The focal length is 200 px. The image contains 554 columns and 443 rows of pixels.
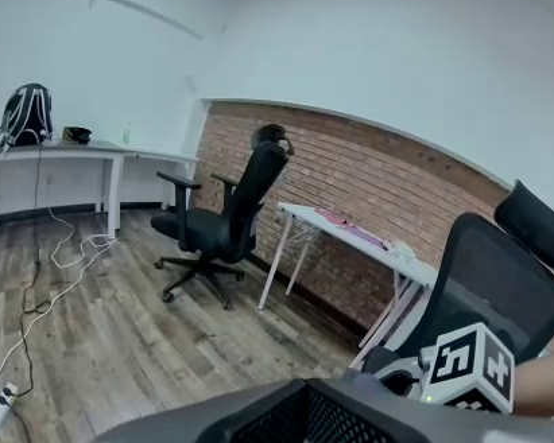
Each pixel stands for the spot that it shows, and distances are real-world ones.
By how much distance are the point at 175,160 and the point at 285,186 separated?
1.155 m

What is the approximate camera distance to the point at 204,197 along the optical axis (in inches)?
93.51

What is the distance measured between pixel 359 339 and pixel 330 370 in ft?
1.522

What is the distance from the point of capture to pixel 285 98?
160.6 centimetres

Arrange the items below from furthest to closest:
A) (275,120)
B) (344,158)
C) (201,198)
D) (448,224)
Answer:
(201,198) → (275,120) → (344,158) → (448,224)

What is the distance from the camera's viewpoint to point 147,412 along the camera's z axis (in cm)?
48.4

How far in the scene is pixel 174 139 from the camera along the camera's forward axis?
2.265 metres

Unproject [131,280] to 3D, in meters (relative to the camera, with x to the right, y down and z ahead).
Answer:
(-0.972, 0.333, 1.172)

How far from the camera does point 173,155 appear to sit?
193.7cm

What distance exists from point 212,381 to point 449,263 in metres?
1.022

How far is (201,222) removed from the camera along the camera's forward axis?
1.220 m

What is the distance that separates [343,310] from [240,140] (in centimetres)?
184.2

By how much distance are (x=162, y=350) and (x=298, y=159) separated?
1.584m

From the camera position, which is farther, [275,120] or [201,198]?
[201,198]

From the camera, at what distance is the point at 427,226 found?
110.1 cm

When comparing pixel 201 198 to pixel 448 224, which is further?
pixel 201 198

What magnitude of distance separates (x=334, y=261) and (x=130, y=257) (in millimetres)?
1578

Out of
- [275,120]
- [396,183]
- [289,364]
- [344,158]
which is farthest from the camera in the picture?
[275,120]

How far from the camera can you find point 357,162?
1.392 m

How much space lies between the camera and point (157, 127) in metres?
2.072

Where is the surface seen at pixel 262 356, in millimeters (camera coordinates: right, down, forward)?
(-96, 710, 922)

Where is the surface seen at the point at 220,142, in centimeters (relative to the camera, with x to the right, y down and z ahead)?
(-60.9, -87.2, 223.2)

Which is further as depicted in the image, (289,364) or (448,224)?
(448,224)
